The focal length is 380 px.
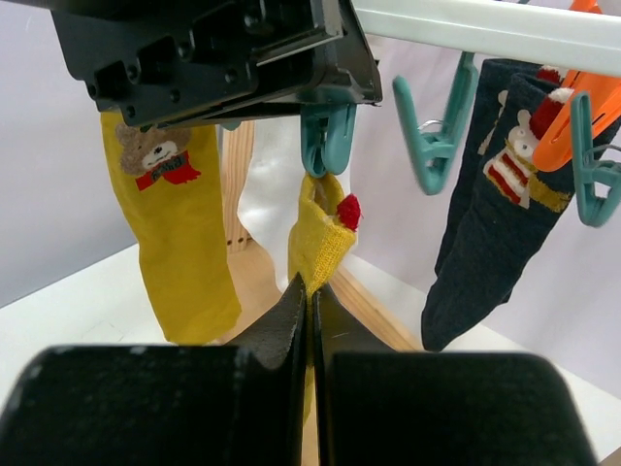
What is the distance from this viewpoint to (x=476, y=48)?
5.46 inches

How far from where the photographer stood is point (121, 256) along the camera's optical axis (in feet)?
1.98

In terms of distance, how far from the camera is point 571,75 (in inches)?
8.90

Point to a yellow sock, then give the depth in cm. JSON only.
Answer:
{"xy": [318, 243], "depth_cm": 14.1}

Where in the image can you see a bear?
(153, 151)

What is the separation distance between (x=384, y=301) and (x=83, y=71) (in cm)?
59.9

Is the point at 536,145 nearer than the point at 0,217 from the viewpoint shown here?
Yes

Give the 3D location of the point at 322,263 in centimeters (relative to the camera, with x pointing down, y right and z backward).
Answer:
(1.0, 0.3, -13.8)

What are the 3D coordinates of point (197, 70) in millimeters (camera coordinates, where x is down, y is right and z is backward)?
(-41, -29, -93)

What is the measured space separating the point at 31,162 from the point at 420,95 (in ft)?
1.75

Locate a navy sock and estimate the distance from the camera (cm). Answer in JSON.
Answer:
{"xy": [495, 214], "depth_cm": 29.3}

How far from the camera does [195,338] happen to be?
38.3cm

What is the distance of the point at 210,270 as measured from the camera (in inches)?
13.89

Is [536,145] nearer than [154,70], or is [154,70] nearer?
[154,70]

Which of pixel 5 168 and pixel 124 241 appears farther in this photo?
pixel 124 241

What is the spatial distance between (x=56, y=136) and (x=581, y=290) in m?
0.76

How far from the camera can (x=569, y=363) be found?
1.919 ft

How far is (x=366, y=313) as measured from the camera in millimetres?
582

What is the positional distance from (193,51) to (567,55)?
121mm

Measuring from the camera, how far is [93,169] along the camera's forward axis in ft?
1.88
